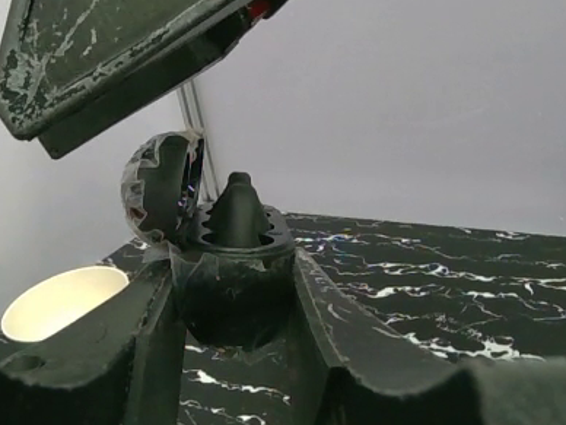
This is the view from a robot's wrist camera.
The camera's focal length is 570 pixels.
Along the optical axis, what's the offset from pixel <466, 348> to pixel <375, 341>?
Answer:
-50.5 cm
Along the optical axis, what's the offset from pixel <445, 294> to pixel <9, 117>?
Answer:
-56.6 cm
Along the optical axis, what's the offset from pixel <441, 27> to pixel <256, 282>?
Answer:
-66.2 cm
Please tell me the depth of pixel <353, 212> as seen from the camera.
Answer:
92.3 cm
